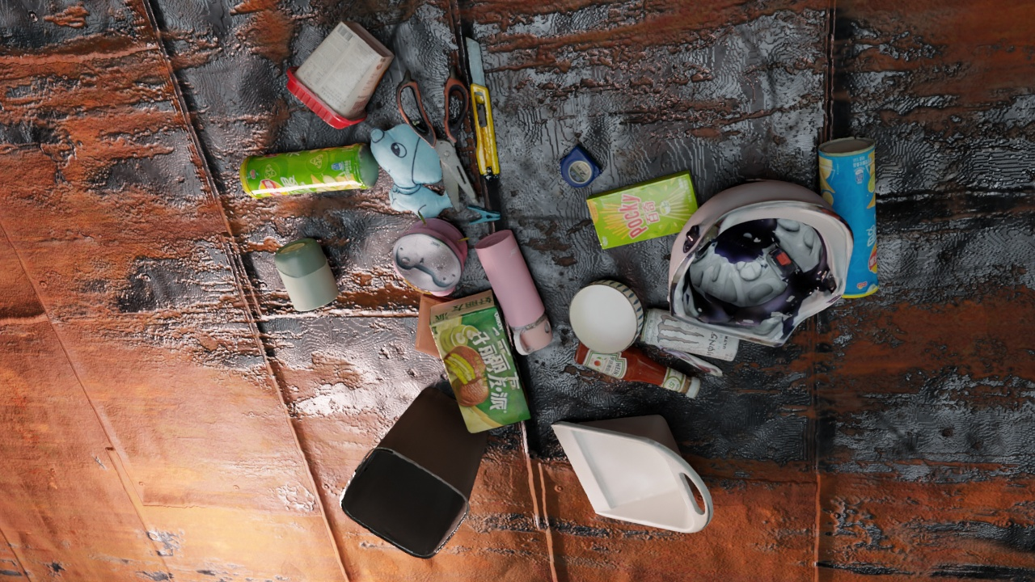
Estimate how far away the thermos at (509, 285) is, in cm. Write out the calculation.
Edge pixels: (492, 233), (539, 350)
Physical size across the line of sight ~ 20.2 cm
Size in pixels = sqrt((539 - 492)**2 + (350 - 233)**2) = 126 px
Focal length ~ 740 px
Depth = focal length * physical size / size in pixels = 740 * 20.2 / 126 = 118.6 cm
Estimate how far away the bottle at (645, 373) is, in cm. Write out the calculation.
Edge pixels: (576, 350), (700, 382)
Physical size across the line of sight ~ 21.0 cm
Size in pixels = sqrt((700 - 576)**2 + (382 - 350)**2) = 128 px
Depth = focal length * physical size / size in pixels = 740 * 21.0 / 128 = 121.4 cm
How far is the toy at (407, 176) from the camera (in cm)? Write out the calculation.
Edge pixels: (397, 124), (431, 218)
Physical size across the line of sight ~ 15.5 cm
Size in pixels = sqrt((431 - 397)**2 + (218 - 124)**2) = 100 px
Depth = focal length * physical size / size in pixels = 740 * 15.5 / 100 = 114.7 cm
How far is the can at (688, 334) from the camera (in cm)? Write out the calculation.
Edge pixels: (644, 324), (737, 352)
Physical size across the line of sight ~ 15.2 cm
Size in pixels = sqrt((737 - 644)**2 + (352 - 324)**2) = 97 px
Depth = focal length * physical size / size in pixels = 740 * 15.2 / 97 = 116.0 cm
